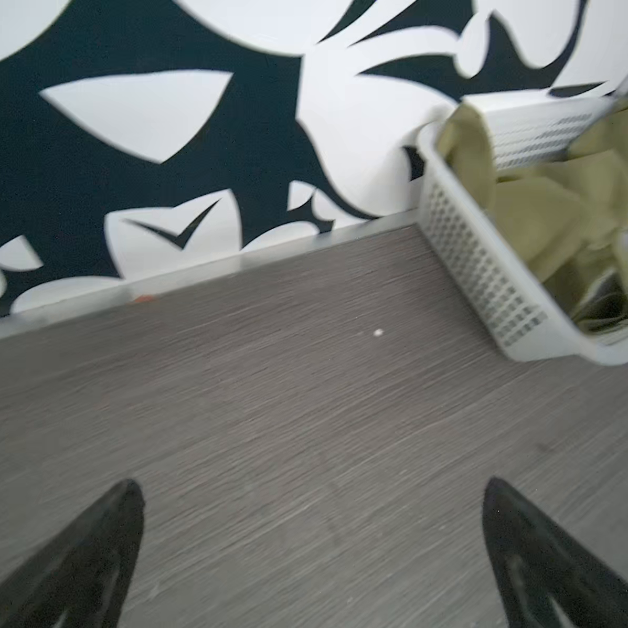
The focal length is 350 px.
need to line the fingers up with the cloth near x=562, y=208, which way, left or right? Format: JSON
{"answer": "right"}

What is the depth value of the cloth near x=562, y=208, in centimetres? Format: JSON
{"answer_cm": 37.9}

